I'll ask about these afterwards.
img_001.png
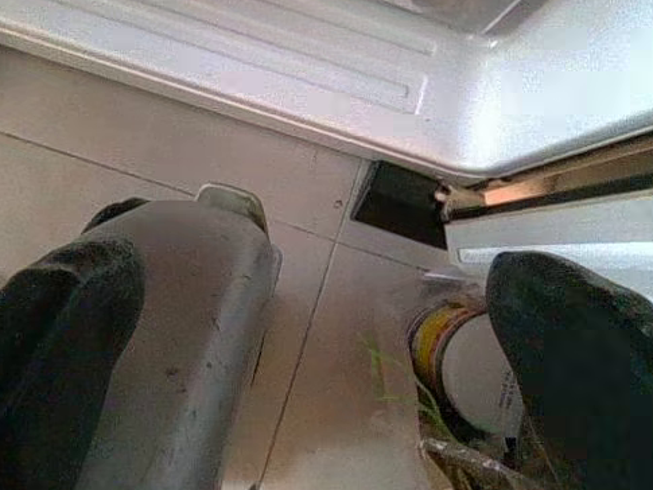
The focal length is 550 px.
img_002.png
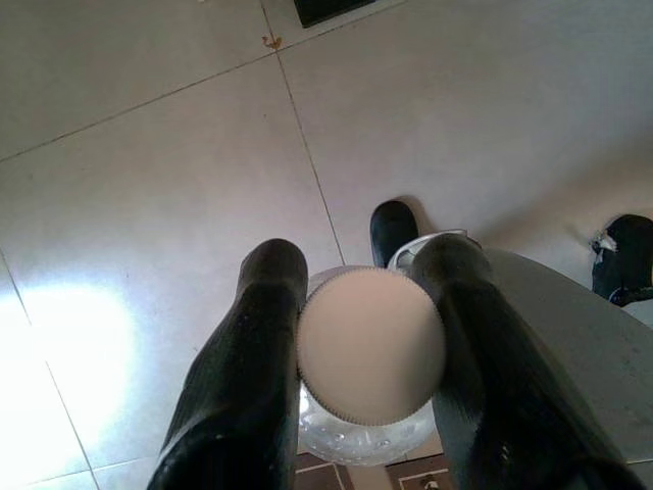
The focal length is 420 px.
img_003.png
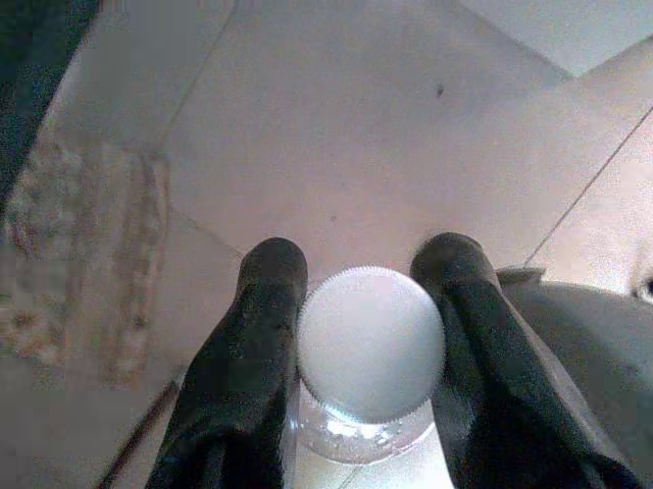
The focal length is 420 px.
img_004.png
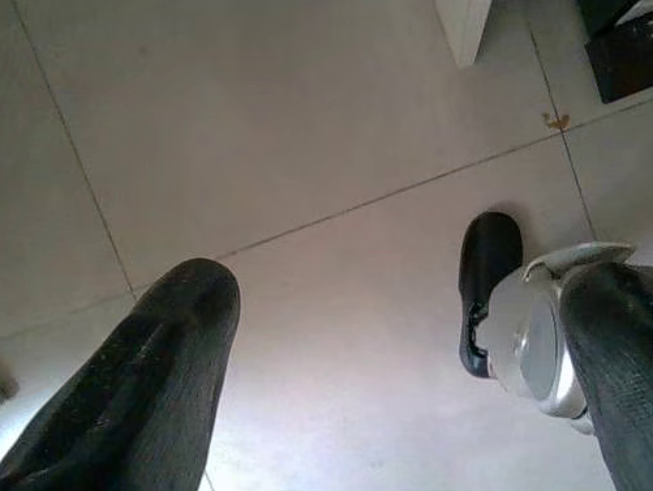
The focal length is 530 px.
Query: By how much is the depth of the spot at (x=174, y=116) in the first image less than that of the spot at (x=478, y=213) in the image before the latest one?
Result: 3.6 in
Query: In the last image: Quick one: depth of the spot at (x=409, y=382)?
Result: 25.5 in
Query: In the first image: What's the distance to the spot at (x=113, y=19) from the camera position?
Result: 16.4 in
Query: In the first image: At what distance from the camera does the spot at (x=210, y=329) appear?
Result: 5.1 in
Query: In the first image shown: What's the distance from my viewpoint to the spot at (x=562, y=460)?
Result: 3.4 in
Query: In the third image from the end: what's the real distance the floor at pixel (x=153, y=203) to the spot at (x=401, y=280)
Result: 26.4 in
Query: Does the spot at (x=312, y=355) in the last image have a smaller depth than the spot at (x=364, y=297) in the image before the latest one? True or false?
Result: false
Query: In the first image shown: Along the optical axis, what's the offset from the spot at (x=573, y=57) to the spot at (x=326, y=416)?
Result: 11.2 in
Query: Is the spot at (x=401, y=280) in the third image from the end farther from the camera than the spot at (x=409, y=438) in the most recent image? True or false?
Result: false
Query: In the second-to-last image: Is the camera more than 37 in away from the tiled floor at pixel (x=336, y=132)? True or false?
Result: false
